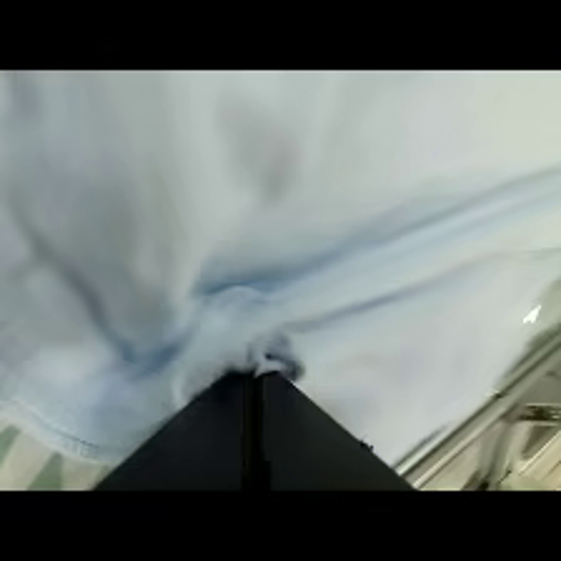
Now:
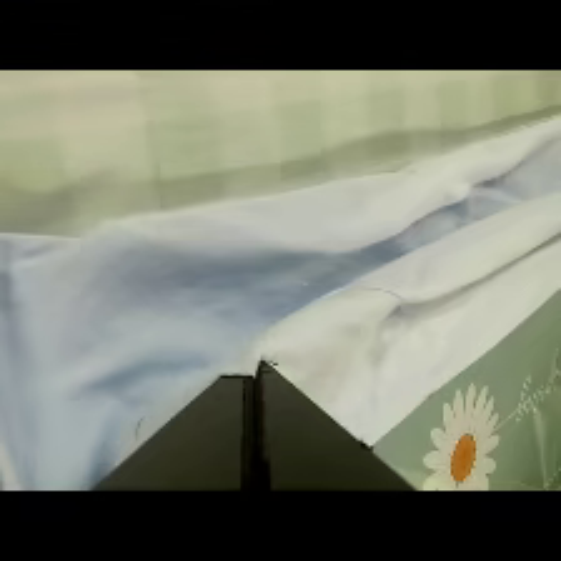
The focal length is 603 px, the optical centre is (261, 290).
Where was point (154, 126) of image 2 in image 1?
out of view
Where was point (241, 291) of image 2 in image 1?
out of view
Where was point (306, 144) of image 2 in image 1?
out of view
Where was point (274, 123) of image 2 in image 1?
out of view
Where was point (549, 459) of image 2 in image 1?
out of view
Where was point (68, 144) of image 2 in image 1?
out of view
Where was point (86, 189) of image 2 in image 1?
out of view
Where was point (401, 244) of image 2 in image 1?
out of view
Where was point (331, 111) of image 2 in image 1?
out of view
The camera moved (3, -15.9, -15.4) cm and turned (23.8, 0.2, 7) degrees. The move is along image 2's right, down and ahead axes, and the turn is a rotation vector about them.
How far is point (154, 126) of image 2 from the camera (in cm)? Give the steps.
In image 1: out of view, so can't triangulate
Depth by eye ≈ 26.6 cm
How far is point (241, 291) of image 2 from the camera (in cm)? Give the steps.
In image 1: out of view, so can't triangulate
Depth by eye ≈ 31.3 cm
